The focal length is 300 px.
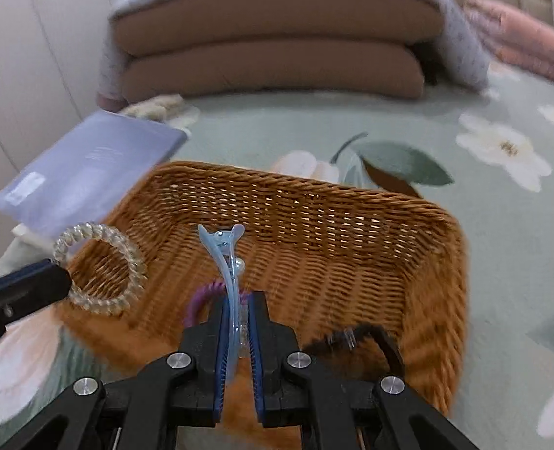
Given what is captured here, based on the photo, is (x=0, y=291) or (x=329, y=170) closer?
(x=0, y=291)

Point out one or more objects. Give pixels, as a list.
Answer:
- blue hair clip (226, 263)

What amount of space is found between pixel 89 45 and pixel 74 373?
1.47 metres

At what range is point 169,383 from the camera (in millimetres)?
68

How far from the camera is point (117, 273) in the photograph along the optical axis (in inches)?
9.61

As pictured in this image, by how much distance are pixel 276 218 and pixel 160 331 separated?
140 millimetres

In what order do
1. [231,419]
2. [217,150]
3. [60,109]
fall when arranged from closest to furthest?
1. [231,419]
2. [217,150]
3. [60,109]

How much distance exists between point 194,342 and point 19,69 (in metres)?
1.29

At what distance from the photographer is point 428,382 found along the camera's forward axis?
0.14m

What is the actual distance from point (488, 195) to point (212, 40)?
0.52m

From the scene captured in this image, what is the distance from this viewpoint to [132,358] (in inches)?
6.28

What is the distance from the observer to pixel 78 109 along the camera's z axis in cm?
108.0

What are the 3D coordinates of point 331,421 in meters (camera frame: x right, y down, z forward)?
(0.014, 0.046, 0.059)

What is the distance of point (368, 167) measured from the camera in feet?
1.20

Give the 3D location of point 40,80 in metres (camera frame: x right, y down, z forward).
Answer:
(-0.929, -0.596, 0.830)

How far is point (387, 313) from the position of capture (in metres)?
0.22

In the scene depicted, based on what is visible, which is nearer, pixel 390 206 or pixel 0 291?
pixel 0 291

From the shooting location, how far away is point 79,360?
0.21 meters
